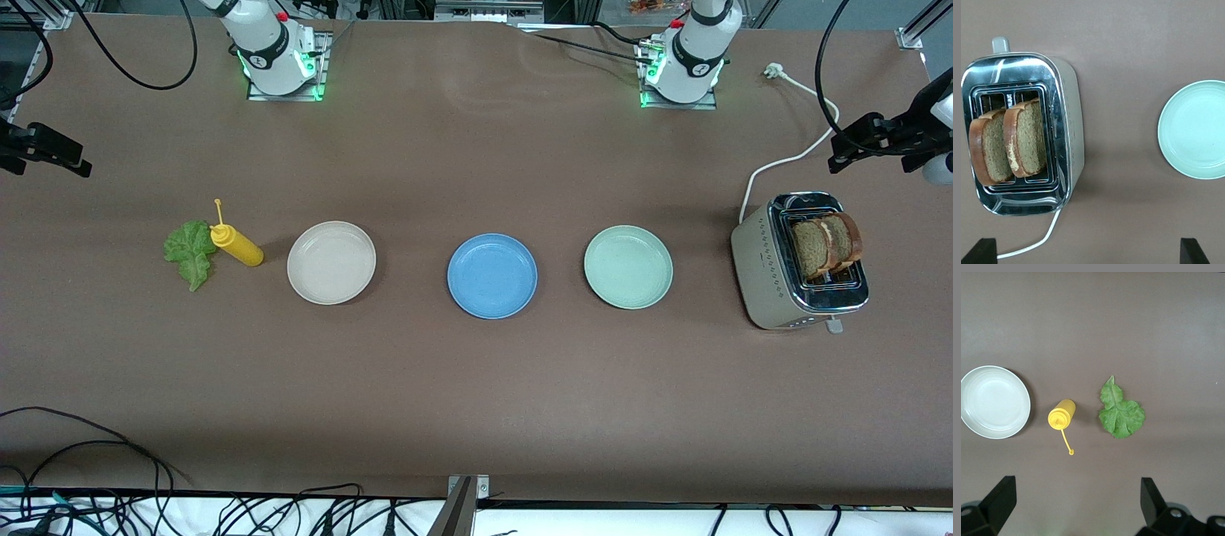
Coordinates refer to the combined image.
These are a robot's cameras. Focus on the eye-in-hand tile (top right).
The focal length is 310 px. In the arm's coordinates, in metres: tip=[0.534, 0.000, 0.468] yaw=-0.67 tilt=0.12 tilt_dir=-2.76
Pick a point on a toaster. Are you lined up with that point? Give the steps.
Toaster: pixel (1070, 122)
Spot straight below the gripper: (1117, 112)
Error right in the picture ≈ -0.072 m
Error up in the picture ≈ 0.005 m (measured parallel to the ground, though from here the point appears below the landing spot)
Picture right, in the arm's axes = (cos(yaw), sin(yaw)) = (cos(-0.67), sin(-0.67)) = (0.784, -0.621)
Picture up, in the arm's axes = (-sin(yaw), cos(yaw)) = (0.621, 0.784)
Move = error right × picture right + error up × picture up = -0.072 × (0.784, -0.621) + 0.005 × (0.621, 0.784) = (-0.053, 0.049) m
Goal = tip + move = (0.534, 0.000) + (-0.053, 0.049) = (0.481, 0.049) m
Length of the move = √((-0.053)² + 0.049²) = 0.072 m
Lined up (within 0.02 m)? 0.072 ≥ 0.02, so no
